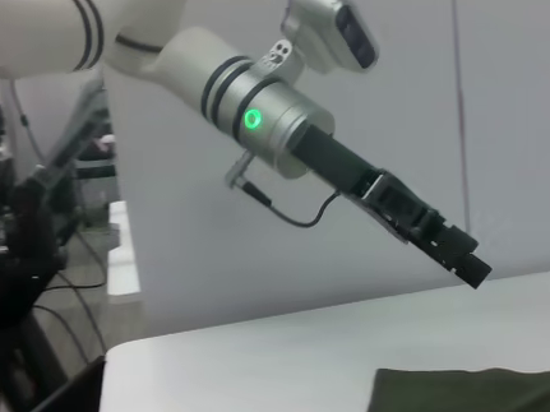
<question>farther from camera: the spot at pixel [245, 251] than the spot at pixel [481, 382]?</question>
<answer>yes</answer>
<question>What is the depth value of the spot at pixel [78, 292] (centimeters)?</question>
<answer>186.7 centimeters</answer>
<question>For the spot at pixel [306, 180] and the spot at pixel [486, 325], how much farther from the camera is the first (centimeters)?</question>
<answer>13.6 centimeters</answer>
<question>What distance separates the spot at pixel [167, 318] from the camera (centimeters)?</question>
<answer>90.9 centimeters</answer>
